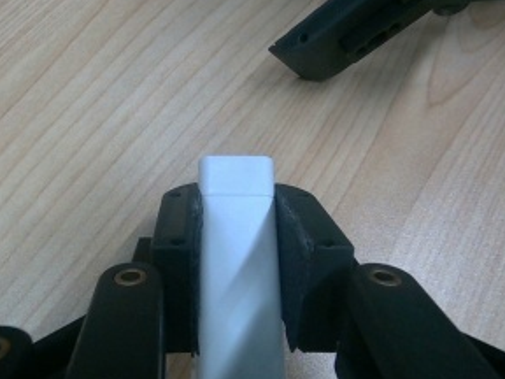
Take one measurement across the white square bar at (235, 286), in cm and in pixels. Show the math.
Actual size ≈ 1.6 cm
Edges: (200, 286), (279, 286)
Size in the image = 279 − 200 = 79 px
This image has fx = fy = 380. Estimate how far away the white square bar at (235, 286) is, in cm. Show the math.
Depth = focal length × actual size ÷ size in the image = 380 × 1.6 ÷ 79 = 7.7 cm
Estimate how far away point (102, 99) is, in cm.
13.2
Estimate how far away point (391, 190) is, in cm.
12.0
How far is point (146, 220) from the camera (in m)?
0.115
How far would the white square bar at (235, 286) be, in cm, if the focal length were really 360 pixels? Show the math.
Depth = focal length × actual size ÷ size in the image = 360 × 1.6 ÷ 79 = 7.3 cm
